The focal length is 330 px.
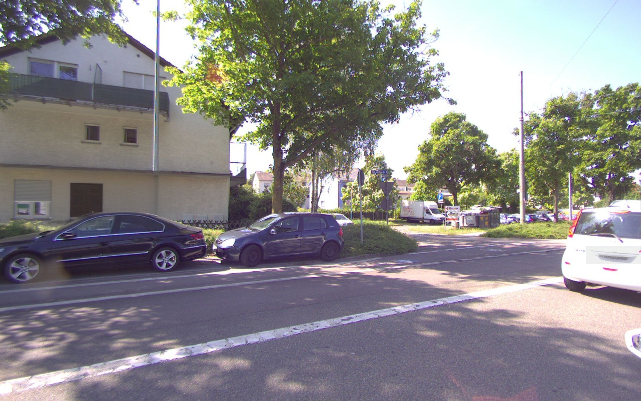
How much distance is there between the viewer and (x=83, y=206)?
16.0 m

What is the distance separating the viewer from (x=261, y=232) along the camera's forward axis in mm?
9482

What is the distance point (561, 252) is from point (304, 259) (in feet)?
21.7

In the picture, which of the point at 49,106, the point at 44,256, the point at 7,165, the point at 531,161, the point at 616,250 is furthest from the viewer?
the point at 531,161

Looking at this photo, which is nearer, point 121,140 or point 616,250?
point 616,250

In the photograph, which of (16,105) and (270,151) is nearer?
(270,151)

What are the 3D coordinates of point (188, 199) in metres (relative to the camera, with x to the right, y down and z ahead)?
(-7.20, -0.19, 17.65)

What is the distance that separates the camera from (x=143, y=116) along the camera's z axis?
656 inches

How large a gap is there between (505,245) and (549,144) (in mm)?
12928

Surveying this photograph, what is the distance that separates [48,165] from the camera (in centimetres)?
1437

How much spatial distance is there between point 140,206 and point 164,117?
14.8 feet

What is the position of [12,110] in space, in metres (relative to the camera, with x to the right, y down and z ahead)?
(-14.03, -4.00, 14.85)

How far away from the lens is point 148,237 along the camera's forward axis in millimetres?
8064

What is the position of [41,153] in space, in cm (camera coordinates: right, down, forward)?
(-1302, -222, 1522)

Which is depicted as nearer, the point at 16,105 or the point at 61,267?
the point at 61,267

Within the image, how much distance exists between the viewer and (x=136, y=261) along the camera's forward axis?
318 inches

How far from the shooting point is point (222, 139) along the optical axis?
18329 mm

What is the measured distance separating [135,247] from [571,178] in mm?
31282

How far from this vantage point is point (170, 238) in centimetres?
845

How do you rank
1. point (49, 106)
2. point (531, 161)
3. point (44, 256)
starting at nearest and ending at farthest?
1. point (44, 256)
2. point (49, 106)
3. point (531, 161)

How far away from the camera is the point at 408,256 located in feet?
35.1

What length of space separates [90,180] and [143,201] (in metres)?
2.50

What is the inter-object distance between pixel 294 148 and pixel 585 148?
26688 millimetres
